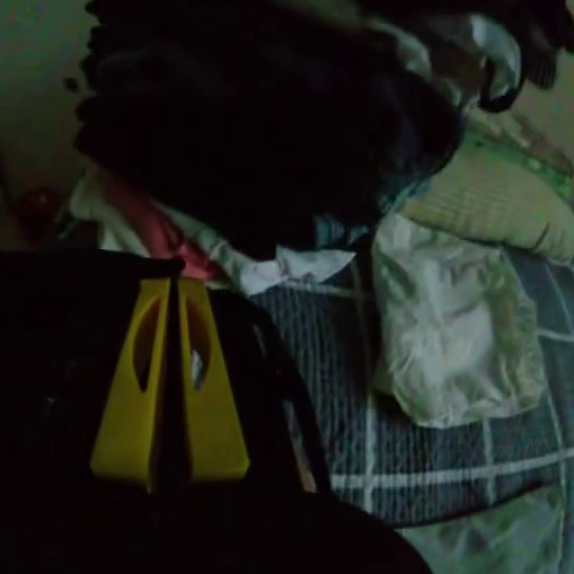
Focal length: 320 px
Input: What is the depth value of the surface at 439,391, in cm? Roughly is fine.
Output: about 35 cm
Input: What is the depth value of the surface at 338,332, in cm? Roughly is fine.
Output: about 37 cm
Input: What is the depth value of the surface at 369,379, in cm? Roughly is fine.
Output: about 35 cm
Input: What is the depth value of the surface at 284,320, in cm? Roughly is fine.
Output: about 35 cm
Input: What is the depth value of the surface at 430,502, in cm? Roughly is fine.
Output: about 30 cm
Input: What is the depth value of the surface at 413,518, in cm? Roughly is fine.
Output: about 28 cm
